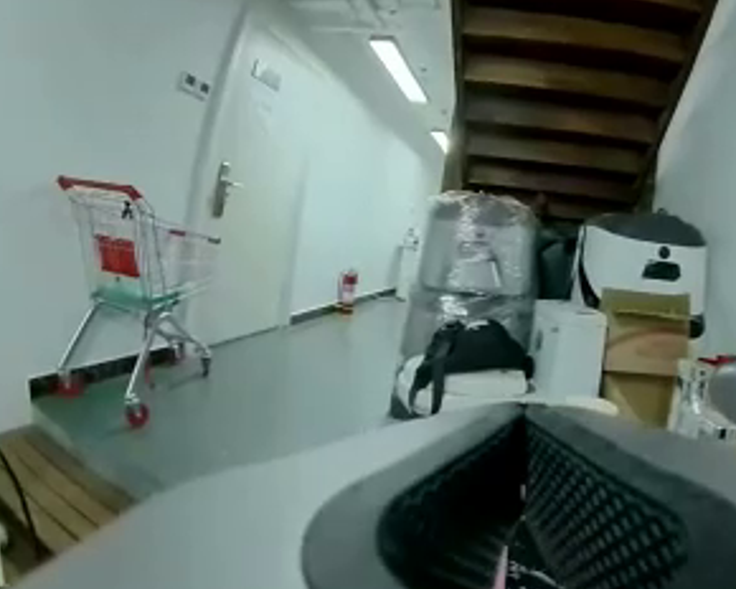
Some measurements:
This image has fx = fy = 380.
How far back from the lens is point (295, 209)? (Unit: m) Reply in plain English. Estimated at 3.15 metres.
How far back from the lens is point (602, 77)? (Unit: m) Reply in plain English. Estimated at 1.51 metres.
How far back from the lens is point (458, 95)? (Unit: m) Reply in plain English. Estimated at 1.91 metres.
How far back from the lens is point (480, 222)? (Unit: m) Reply in plain English. Estimated at 1.51 metres.
